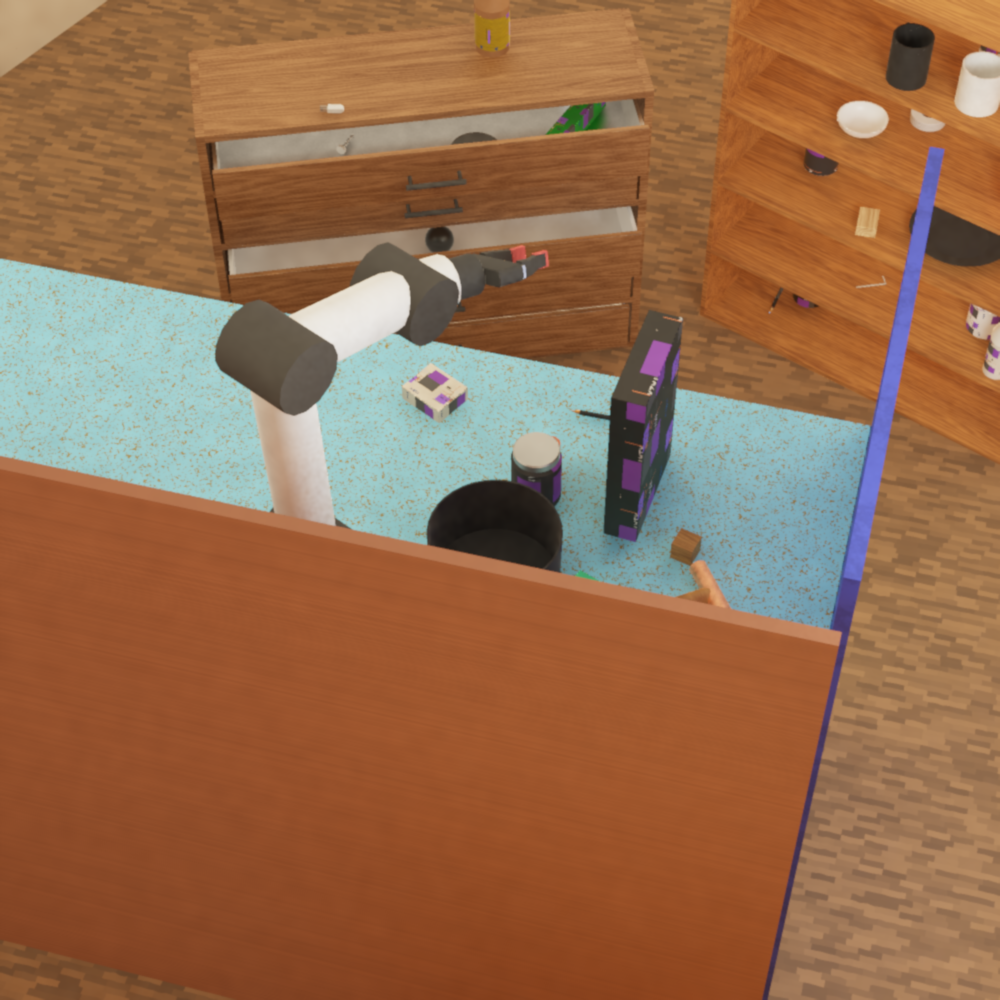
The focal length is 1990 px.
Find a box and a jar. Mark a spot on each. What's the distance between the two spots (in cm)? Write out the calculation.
Box: at (434, 393), depth ≈ 320.3 cm
Jar: at (538, 464), depth ≈ 300.1 cm
Offset in the image plane ≈ 20.1 cm
Depth offset = 320.3 - 300.1 = 20.2 cm
Total distance = √(offset in the image plane² + depth offset²) = √(20.1² + 20.2²) = 28.5 cm
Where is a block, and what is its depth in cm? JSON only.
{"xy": [685, 547], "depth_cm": 299.6}
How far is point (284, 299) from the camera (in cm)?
407.0
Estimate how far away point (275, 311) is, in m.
2.527
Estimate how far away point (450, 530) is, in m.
3.018
